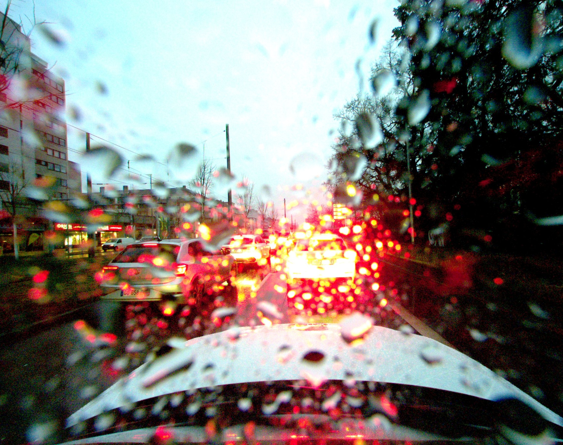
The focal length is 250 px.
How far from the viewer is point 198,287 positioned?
515 centimetres

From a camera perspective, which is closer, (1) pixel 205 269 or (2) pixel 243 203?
(1) pixel 205 269

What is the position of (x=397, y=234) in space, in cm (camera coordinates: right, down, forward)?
(798, 79, 1621)

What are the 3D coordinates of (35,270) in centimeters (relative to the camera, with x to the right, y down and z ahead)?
(-1124, 221, 1240)

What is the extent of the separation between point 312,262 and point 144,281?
3.48 meters

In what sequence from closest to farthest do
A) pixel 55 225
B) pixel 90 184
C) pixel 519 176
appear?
pixel 519 176 → pixel 90 184 → pixel 55 225

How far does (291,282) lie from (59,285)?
22.4 feet

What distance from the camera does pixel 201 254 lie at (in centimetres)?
516

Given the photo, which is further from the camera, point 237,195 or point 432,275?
point 237,195

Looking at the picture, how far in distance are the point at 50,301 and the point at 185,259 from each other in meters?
3.20

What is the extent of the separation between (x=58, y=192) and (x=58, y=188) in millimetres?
906

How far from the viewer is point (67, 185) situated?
2202 inches

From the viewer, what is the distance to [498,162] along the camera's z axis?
614 centimetres

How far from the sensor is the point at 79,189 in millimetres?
67781

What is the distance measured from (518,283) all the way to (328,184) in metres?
31.3

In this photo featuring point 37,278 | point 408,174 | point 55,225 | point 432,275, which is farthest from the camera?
point 55,225

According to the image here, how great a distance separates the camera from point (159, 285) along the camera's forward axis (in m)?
4.68

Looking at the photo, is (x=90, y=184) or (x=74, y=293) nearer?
(x=74, y=293)

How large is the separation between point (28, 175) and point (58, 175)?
803cm

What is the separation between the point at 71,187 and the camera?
65.7 meters

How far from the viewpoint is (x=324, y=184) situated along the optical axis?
30.2m

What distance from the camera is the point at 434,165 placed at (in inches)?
345

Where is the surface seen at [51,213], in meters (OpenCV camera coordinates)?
(-28.94, -1.09, 34.10)
